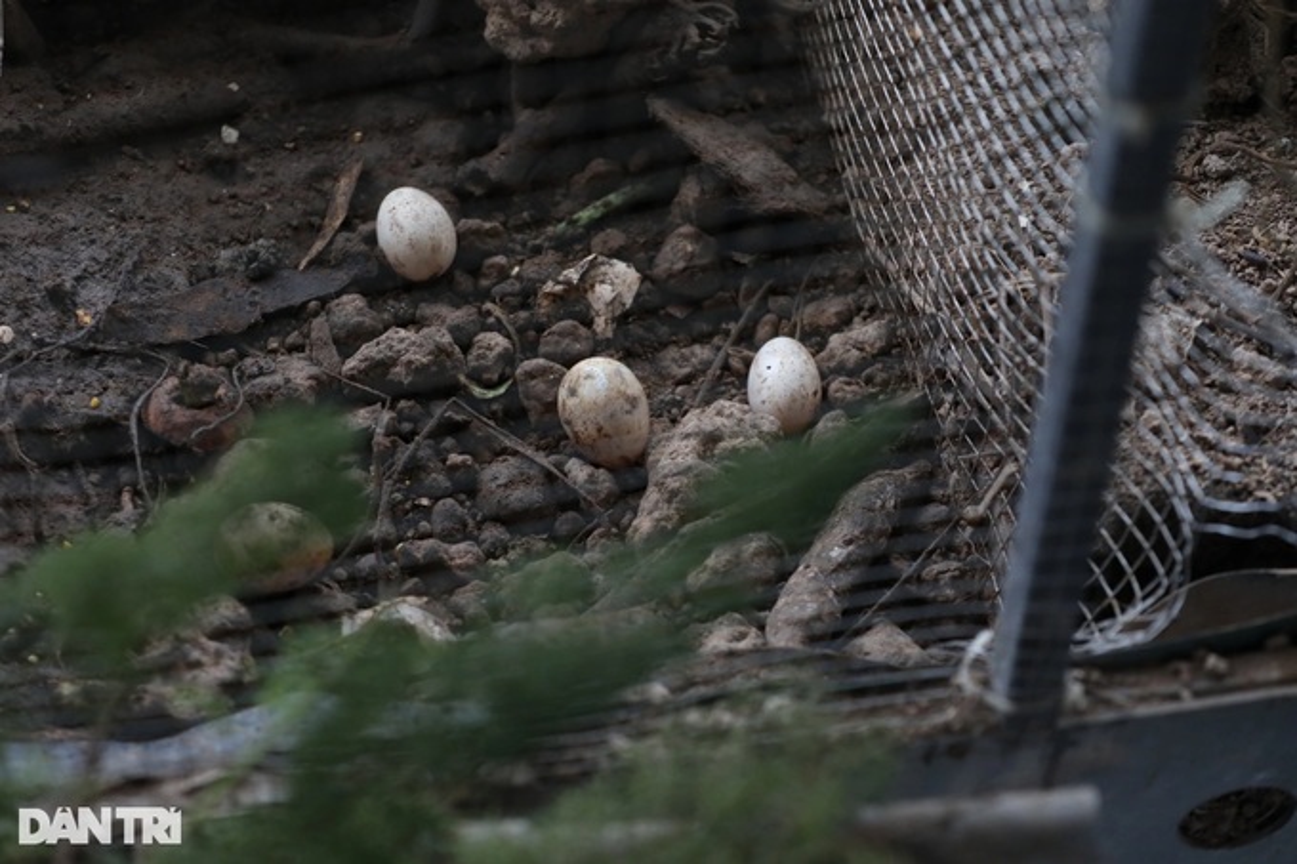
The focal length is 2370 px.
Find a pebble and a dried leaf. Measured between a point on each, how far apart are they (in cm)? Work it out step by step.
Pebble: pixel (409, 363), depth ~ 130.5 cm
Dried leaf: pixel (336, 208), depth ~ 141.1 cm
Difference across the image ~ 10.9 cm
Depth difference = 141.1 - 130.5 = 10.6 cm
Total distance = sqrt(difference across the image**2 + depth difference**2) = sqrt(10.9**2 + 10.6**2) = 15.2 cm
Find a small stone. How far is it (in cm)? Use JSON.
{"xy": [695, 460], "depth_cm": 122.0}
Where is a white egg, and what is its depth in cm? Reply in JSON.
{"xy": [605, 412], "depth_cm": 126.5}
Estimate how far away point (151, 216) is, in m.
1.406
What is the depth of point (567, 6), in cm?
137.5
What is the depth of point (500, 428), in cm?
131.2
